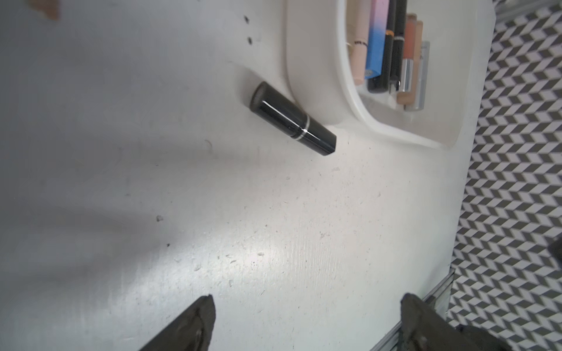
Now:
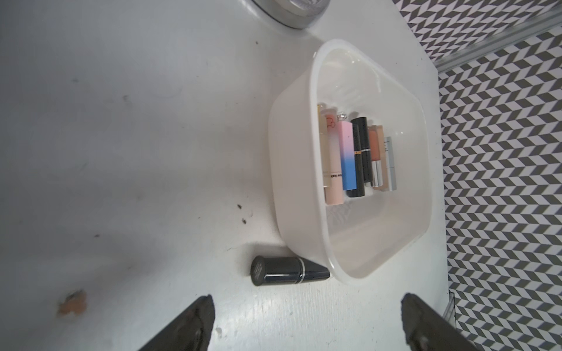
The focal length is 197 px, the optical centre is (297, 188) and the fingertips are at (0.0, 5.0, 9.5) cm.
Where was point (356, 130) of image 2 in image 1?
[393, 3]
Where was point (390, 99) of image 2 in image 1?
out of view
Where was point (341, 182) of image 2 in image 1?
[365, 54]
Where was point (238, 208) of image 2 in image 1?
[245, 21]
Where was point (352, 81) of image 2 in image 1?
out of view
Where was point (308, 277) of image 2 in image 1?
[310, 138]
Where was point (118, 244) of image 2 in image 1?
out of view
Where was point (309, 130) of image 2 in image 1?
out of view
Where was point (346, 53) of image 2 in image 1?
out of view
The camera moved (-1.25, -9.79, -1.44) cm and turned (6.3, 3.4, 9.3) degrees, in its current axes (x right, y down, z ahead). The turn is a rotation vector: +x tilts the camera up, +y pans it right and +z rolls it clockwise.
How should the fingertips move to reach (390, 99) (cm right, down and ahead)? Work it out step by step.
In image 1: out of view, so can't triangulate
Depth ~ 23.6 cm
Right of the camera ~ 11.0 cm
Down from the camera ~ -10.0 cm
Offset = (right, down, depth) - fingertips = (11.0, -10.0, 23.6) - (0.0, 5.0, 9.5) = (11.0, -15.0, 14.1) cm
Would the fingertips close on that exact spot? no
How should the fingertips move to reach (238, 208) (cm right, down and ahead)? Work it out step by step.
In image 1: (245, 21)
Lens distortion: small
With the camera's turn undone = (245, 21) rotated by (-6.3, -3.4, -9.3) degrees = (214, 63)
Parallax in y = 63 - 208 = -145 px
Pixels from centre = 63 - 188 = -125 px
Depth = (focal length * move down - pixels from centre * move ahead) / parallax = (197 * (-9.79) - (-125) * (-1.44)) / (-145) = (-1928.63 - 180) / (-145) = -2108.63 / (-145) = 14.5 cm
Right of the camera = (x - centre x) * depth / focal length = (238 - 297) * 14.5 / 197 = -4.3 cm
Down from the camera = (y - centre y) * depth / focal length = (208 - 188) * 14.5 / 197 = 1.5 cm
Offset = (right, down, depth) - fingertips = (-4.3, 1.5, 14.5) - (0.0, 5.0, 9.5) = (-4.3, -3.5, 5.0) cm
Would the fingertips close on that exact spot? no
